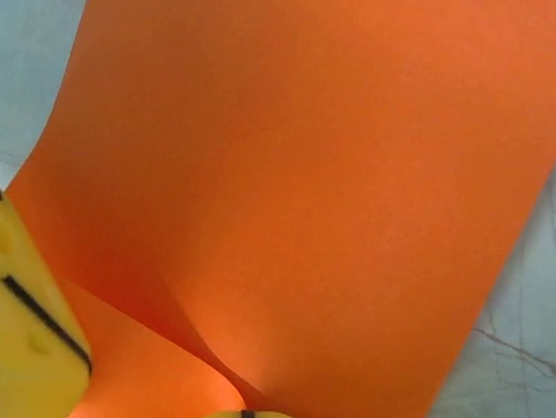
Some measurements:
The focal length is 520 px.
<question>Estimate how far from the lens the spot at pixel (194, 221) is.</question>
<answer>9.8 cm</answer>
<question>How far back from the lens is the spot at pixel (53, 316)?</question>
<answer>7.9 cm</answer>
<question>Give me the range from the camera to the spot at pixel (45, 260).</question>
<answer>11.3 cm</answer>
